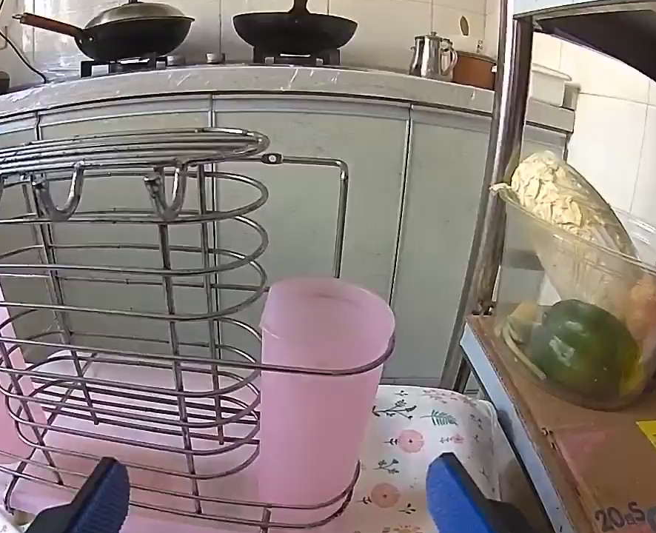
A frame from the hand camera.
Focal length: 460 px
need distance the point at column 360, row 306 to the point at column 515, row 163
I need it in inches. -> 13.3
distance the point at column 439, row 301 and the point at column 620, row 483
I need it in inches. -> 30.8
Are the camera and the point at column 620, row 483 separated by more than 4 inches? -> yes
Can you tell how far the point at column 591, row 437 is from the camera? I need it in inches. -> 12.7
